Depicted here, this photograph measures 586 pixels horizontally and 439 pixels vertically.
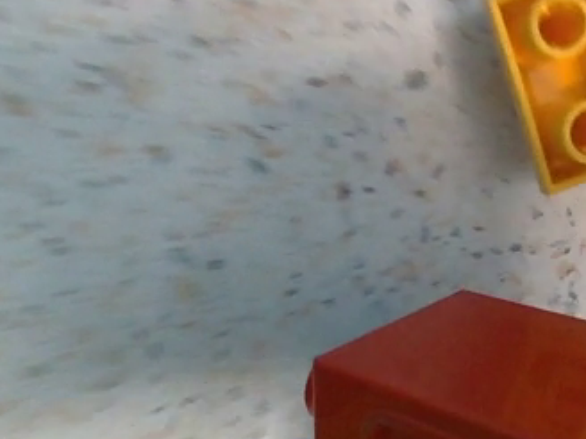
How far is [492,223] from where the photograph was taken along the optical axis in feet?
0.403

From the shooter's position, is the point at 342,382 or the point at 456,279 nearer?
the point at 342,382

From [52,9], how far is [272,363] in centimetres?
7.1

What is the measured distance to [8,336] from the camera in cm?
12.7

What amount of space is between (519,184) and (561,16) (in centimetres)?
3.2

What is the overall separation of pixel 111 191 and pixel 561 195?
0.261ft

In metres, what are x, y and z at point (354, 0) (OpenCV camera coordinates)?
(0.011, -0.037, 0.118)

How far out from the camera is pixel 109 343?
12.6 cm

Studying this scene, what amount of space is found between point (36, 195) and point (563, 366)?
90mm

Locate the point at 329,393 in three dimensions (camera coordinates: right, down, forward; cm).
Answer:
(0.4, 2.0, 8.0)

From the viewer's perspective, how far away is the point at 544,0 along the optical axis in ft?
0.317

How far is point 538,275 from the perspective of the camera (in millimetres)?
124

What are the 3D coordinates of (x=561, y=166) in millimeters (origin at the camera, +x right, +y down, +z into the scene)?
(42, -8, 106)

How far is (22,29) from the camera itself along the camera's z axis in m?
0.120

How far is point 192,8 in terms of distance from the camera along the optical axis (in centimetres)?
11.9

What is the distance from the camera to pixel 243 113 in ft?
0.397

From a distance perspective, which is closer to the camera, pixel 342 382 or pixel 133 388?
pixel 342 382

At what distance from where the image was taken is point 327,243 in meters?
0.124

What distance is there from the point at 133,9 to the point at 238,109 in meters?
0.024

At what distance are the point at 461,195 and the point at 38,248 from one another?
0.075 m
